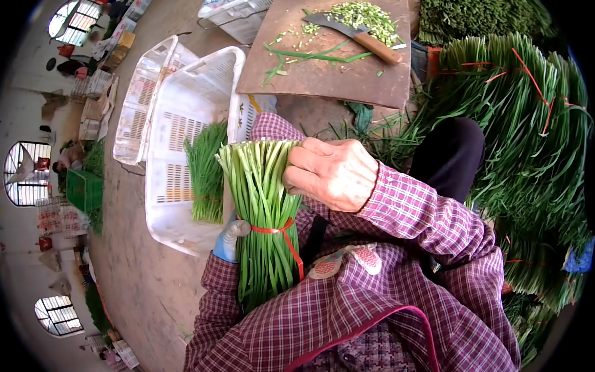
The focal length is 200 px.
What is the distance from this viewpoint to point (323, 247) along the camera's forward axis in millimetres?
431

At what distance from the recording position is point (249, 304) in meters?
0.293

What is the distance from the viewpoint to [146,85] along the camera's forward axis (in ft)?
2.942

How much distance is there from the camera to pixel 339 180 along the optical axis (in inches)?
7.64

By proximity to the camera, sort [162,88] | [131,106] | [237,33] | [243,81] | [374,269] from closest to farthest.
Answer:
[374,269]
[243,81]
[162,88]
[237,33]
[131,106]

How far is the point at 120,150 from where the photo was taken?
851 mm

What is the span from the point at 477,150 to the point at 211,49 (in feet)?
4.989

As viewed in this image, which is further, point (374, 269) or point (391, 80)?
point (391, 80)

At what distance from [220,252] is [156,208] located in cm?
56.3

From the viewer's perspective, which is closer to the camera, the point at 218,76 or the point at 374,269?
the point at 374,269

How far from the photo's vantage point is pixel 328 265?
10.35 inches

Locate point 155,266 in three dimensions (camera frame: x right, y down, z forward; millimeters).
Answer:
(-1068, 616, 1153)

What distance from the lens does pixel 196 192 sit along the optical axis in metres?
0.860

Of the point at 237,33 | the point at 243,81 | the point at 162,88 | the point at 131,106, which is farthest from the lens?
the point at 131,106

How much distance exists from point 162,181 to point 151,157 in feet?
0.384

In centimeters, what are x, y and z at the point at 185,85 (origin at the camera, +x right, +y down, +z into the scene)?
(-49.2, -44.1, 70.5)

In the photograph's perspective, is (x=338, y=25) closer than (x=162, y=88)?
Yes

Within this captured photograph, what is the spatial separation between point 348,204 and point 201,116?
37.08 inches

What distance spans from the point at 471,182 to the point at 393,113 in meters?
0.462

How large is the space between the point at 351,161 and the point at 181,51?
104.0 centimetres

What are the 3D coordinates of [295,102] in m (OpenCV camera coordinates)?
(-0.008, -0.353, 0.807)

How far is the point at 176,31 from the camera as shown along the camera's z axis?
1195 mm

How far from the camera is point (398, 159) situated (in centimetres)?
66.2
